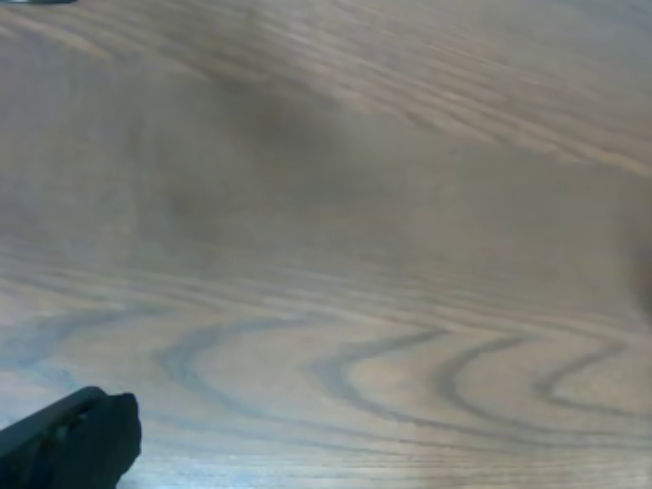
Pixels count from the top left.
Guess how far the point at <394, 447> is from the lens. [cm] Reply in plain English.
Looking through the camera, the point at <394, 447> is about 43.9 centimeters away.
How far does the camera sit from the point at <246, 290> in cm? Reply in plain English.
Looking through the camera, the point at <246, 290> is about 43.6 centimeters away.
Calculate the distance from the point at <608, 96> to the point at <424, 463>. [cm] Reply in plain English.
The estimated distance from the point at <424, 463> to the point at <608, 96> is 42.7 centimeters.
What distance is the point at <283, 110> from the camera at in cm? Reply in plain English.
From where the picture was taken, the point at <283, 110> is about 47.4 centimeters away.
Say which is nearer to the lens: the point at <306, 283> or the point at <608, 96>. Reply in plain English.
Between the point at <608, 96> and the point at <306, 283>, the nearer to the camera turns out to be the point at <306, 283>.
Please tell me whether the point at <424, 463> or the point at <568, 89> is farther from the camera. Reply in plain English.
For the point at <424, 463> versus the point at <568, 89>, the deeper object is the point at <568, 89>.
